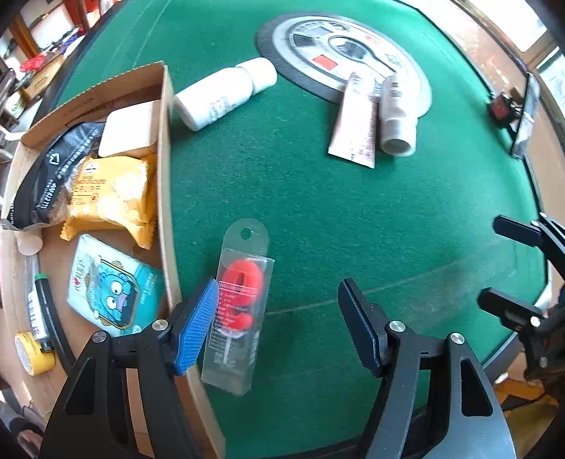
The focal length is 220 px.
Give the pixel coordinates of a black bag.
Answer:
(49, 176)

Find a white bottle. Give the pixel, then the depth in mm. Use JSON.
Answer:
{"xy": [223, 92], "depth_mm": 133}

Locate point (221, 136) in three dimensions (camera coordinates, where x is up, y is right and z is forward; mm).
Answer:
(71, -46, 154)

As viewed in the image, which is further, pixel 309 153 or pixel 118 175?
pixel 309 153

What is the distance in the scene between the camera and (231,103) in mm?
139

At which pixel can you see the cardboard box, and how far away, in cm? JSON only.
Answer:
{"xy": [165, 110], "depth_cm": 12.4}

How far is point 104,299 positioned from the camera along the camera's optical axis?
0.315 feet

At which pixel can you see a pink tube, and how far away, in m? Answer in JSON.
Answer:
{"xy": [355, 118], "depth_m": 0.159}

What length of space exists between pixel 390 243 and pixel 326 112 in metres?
0.116

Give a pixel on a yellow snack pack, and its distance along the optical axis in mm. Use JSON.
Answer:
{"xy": [111, 194], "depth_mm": 107}

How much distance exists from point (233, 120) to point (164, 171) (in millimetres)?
72

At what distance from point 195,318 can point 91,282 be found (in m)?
0.081

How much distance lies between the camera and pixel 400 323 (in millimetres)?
73

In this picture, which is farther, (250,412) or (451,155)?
(451,155)

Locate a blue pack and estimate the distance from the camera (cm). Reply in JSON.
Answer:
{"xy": [111, 285], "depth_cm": 9.9}

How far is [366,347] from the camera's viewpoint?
71mm

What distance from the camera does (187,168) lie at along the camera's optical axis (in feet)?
0.479

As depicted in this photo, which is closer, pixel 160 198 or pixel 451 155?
pixel 160 198

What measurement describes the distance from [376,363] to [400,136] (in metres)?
0.154

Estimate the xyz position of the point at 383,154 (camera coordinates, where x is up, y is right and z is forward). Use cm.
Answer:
(6.0, 8.1, 15.9)

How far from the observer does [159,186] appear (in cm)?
11.0

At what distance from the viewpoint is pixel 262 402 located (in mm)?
118

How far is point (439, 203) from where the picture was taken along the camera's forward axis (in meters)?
0.152
